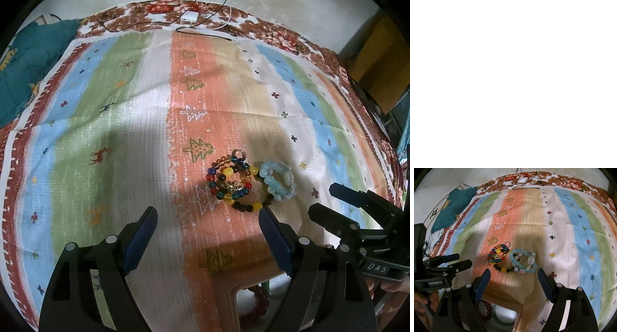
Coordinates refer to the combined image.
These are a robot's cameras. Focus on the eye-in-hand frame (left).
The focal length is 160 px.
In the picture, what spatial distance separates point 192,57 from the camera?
308 millimetres

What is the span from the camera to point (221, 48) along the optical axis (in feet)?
1.190

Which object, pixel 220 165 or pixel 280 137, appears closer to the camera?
pixel 220 165

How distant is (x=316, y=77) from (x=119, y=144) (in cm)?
79.7

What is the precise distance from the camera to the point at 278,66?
0.407m

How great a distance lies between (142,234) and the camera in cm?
8.7

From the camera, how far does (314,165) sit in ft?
0.843

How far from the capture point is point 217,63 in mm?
325

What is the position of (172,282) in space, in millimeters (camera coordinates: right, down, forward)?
(-39, 129, 140)

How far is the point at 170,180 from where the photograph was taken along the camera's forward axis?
0.191 m

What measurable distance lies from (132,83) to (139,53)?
0.140 m

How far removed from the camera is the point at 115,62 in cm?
26.1

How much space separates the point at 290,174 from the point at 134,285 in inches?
10.28

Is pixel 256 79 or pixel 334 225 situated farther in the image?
pixel 256 79

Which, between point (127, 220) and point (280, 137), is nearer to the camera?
point (127, 220)

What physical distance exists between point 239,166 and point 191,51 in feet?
1.051

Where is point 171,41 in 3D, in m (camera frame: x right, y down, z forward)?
(-0.102, -0.357, 0.326)
